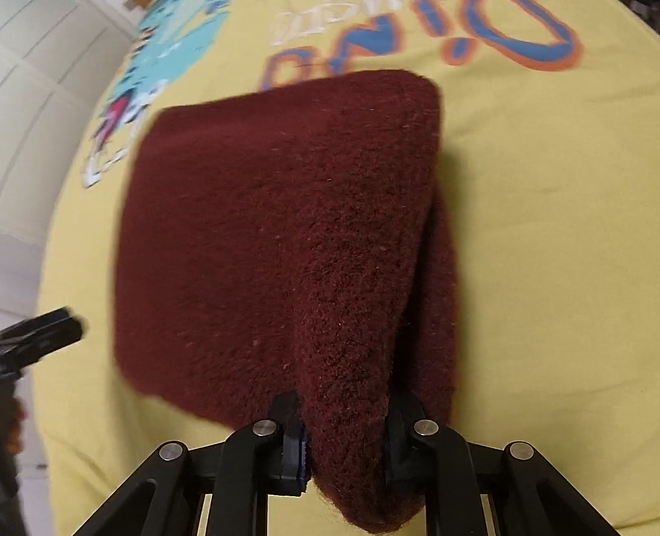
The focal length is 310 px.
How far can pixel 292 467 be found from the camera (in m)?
0.066

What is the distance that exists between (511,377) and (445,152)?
0.156 meters

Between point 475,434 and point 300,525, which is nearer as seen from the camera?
point 475,434

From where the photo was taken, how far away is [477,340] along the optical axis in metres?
0.163

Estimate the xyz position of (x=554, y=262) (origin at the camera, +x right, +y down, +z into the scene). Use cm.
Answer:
(13.5, -0.5, 15.3)

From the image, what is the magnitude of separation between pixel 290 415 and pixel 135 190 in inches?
8.89

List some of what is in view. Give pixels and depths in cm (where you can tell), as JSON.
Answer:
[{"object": "dark red cloth", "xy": [279, 244]}, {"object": "yellow sheet", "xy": [581, 244], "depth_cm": 14.7}]

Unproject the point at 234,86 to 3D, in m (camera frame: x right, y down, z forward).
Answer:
(-0.125, -0.233, 0.339)

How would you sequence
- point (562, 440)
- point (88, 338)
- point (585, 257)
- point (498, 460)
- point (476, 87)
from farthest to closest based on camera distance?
point (88, 338), point (476, 87), point (585, 257), point (562, 440), point (498, 460)

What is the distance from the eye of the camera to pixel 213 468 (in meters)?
0.063

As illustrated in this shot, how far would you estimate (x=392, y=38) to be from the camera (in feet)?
0.837

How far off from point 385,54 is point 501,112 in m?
0.133

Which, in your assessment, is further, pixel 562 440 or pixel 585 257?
pixel 585 257

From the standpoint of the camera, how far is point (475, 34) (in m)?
0.216

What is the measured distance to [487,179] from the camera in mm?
184

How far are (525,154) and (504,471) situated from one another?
0.656 ft

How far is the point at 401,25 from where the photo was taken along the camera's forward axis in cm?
25.9

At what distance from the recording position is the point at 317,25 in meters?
0.319
